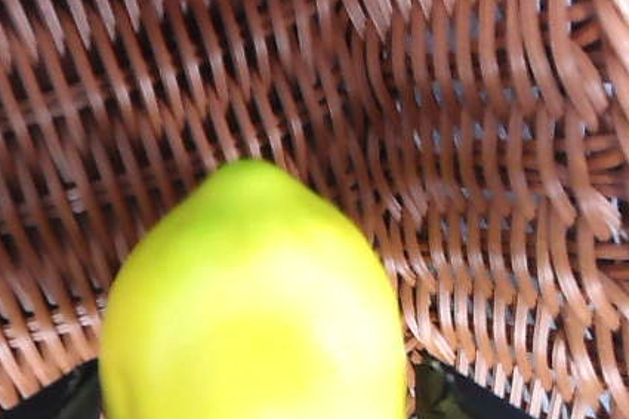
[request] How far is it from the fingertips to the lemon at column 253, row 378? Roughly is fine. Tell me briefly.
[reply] approx 3cm
